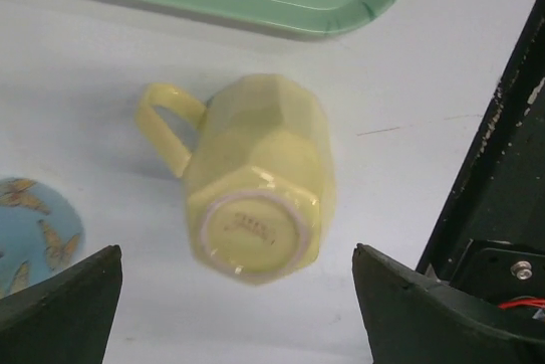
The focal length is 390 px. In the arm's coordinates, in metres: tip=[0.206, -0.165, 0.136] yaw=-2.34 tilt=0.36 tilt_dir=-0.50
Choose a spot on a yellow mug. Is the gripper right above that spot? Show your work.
Yellow mug: at (257, 177)
Going straight down, the gripper lands at: (242, 222)
Error right in the image ≈ 0.005 m
Error up in the image ≈ 0.020 m
Image right, in the arm's axes = (cos(yaw), sin(yaw)) = (cos(-2.34), sin(-2.34)) = (-0.696, -0.718)
Image up, in the arm's axes = (-sin(yaw), cos(yaw)) = (0.718, -0.696)
Move = error right * image right + error up * image up = 0.005 * (-0.696, -0.718) + 0.020 * (0.718, -0.696) = (0.011, -0.018) m
Target = tip + move = (0.206, -0.165) + (0.011, -0.018) = (0.217, -0.183) m
Distance to move = sqrt(0.011^2 + (-0.018)^2) = 0.021 m
Lined up (within 0.02 m)? 0.021 >= 0.02, so no
